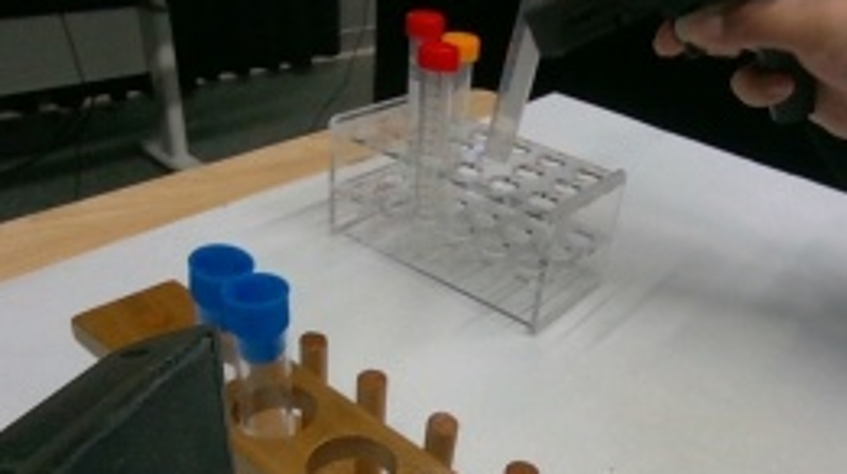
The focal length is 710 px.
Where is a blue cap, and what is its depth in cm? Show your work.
Location: (257, 290)
Edges: (254, 274), (254, 361)
Size in pixels = 361 − 274 = 87 px
Real size ≈ 2.2 cm
Depth = focal length × real size ÷ size in pixels = 710 × 2.2 ÷ 87 = 18.0 cm
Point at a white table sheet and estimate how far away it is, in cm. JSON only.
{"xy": [702, 400], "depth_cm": 35.4}
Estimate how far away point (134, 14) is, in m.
1.627
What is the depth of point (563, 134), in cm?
63.7
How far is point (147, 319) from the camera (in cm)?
21.7
